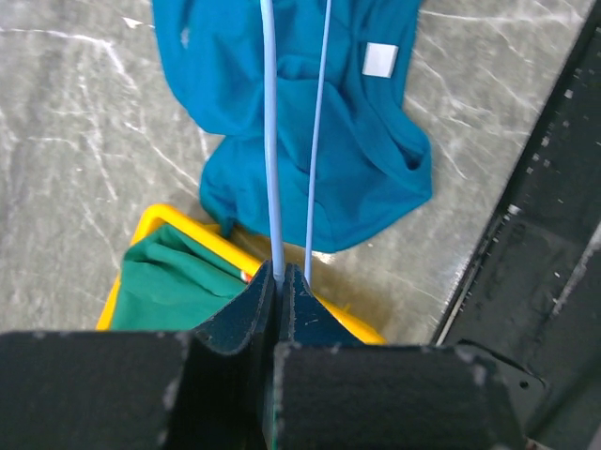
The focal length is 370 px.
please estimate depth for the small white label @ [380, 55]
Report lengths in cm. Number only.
30.5
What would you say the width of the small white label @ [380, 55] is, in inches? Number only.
1.0
